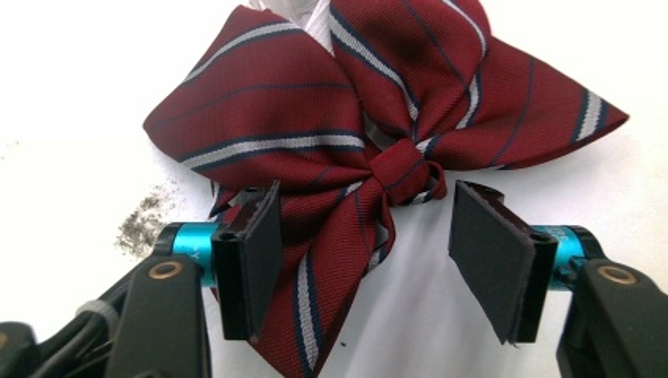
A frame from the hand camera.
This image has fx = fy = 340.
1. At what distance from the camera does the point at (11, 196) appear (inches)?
Its depth is about 5.5 inches.
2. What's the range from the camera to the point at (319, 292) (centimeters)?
Roughly 9.5 centimeters.
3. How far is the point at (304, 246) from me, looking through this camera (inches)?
The camera is 3.7 inches from the point at (304, 246).
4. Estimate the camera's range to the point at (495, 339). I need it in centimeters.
10.6 centimeters or so.
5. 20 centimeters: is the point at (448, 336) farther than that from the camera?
no
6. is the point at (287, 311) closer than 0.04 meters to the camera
no
